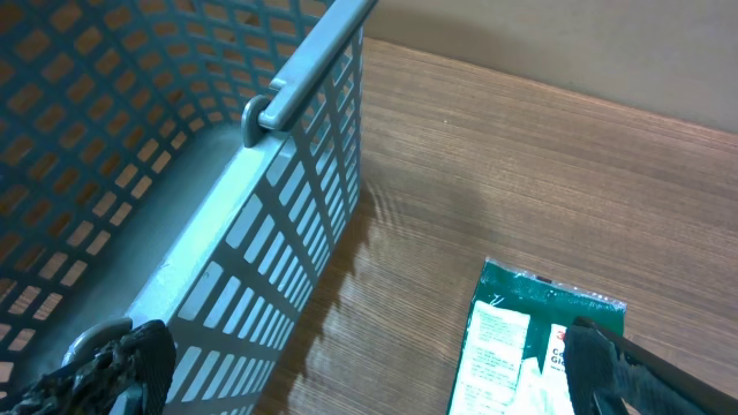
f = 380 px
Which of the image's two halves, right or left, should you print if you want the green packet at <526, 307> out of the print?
left
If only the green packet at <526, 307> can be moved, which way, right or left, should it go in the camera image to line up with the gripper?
left
